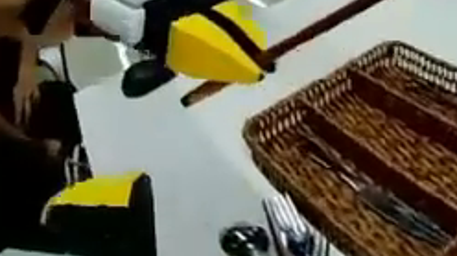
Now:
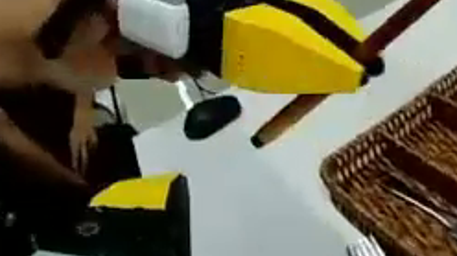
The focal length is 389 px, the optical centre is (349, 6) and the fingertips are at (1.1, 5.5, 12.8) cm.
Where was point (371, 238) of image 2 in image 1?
[286, 195]
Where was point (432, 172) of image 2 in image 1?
[347, 140]
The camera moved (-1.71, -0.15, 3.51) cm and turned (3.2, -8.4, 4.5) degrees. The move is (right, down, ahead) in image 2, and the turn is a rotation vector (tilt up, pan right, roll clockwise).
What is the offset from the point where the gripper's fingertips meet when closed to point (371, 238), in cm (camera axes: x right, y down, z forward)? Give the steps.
In image 1: (286, 195)
Lens distortion: too large to triangulate
Depth ~ 32.5 cm
Right of the camera ~ 2.0 cm
Down from the camera ~ 22.3 cm
Offset = (right, down, depth) - fingertips = (2.0, 22.3, 32.5) - (1.1, 5.5, 12.8) = (0.9, 16.8, 19.7) cm
Is that point where the fingertips would close? no
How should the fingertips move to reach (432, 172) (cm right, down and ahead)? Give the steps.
In image 1: (347, 140)
Lens distortion: too large to triangulate
Depth ~ 35.7 cm
Right of the camera ~ 8.2 cm
Down from the camera ~ 16.5 cm
Offset = (right, down, depth) - fingertips = (8.2, 16.5, 35.7) - (1.1, 5.5, 12.8) = (7.1, 11.0, 22.9) cm
Is that point where the fingertips would close? no
